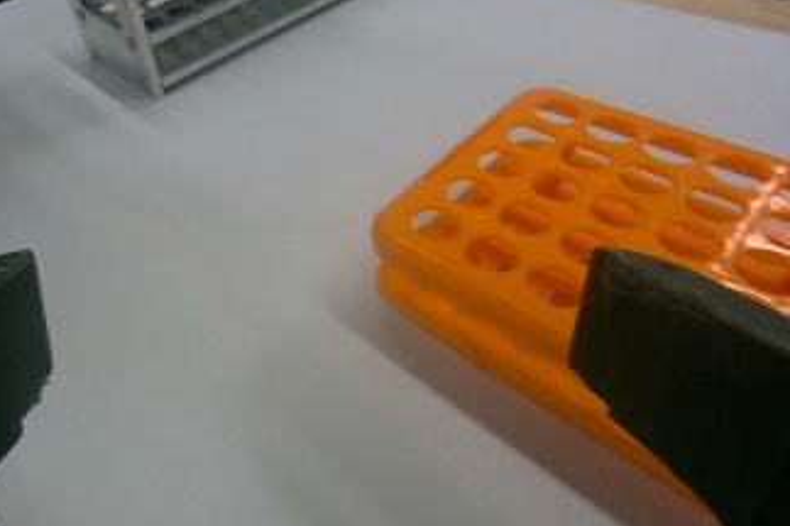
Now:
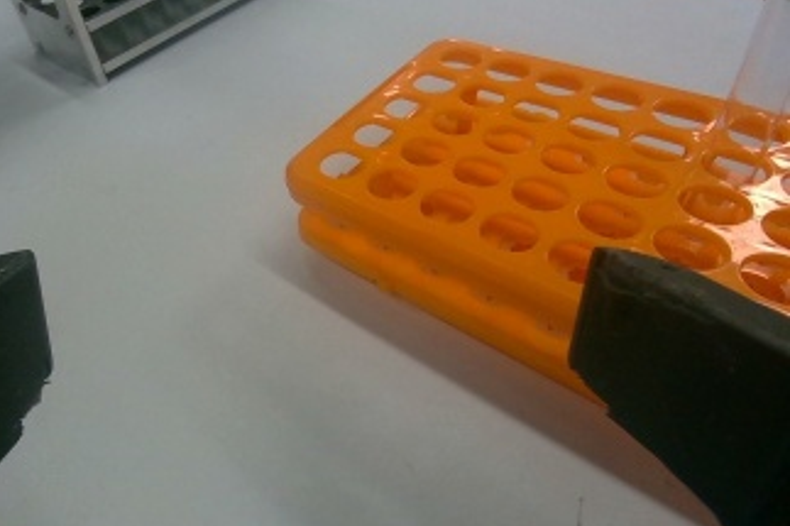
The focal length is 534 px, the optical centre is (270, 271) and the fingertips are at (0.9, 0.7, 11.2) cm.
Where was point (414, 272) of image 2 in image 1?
[504, 346]
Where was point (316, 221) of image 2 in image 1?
[397, 277]
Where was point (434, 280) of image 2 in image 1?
[526, 357]
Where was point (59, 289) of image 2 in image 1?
[112, 325]
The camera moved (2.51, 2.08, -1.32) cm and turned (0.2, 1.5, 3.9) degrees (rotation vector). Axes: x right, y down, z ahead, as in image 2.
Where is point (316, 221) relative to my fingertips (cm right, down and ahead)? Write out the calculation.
In image 1: (397, 277)
Lens distortion: small
Without the rotation = (397, 277) rotated by (-0.2, -1.5, -3.9) degrees = (383, 271)
Shift in x = 383 - 316 = 67 px
Pixels from centre = 383 - 270 = 113 px
Depth = (focal length × move right - pixels from centre × move ahead) / shift = (534 × 2.51 - 113 × (-1.32)) / 67 = (1340.34 - (-149.16)) / 67 = 1489.5 / 67 = 22.2 cm
Right of the camera = (x - centre x) × depth / focal length = (316 - 270) × 22.2 / 534 = 1.9 cm
Down from the camera = (y - centre y) × depth / focal length = (221 - 271) × 22.2 / 534 = -2.1 cm
Offset = (right, down, depth) - fingertips = (1.9, -2.1, 22.2) - (0.9, 0.7, 11.2) = (1.0, -2.8, 11.0) cm
Between the fingers? no
